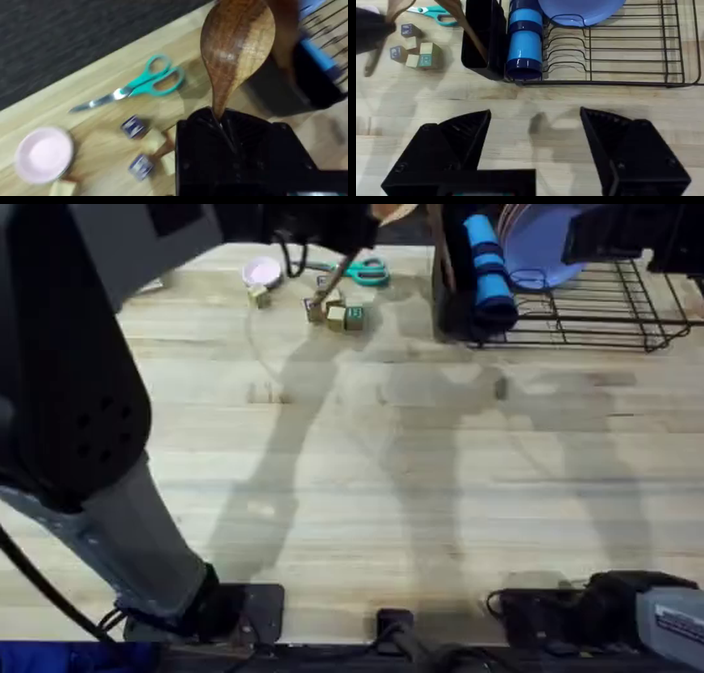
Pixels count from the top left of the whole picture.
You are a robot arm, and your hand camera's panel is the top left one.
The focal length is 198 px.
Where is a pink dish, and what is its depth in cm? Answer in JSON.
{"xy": [44, 155], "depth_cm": 30.9}
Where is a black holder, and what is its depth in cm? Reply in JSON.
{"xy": [283, 82], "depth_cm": 27.5}
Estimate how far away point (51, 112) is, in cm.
33.9
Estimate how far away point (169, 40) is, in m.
0.409
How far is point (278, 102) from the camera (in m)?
0.309
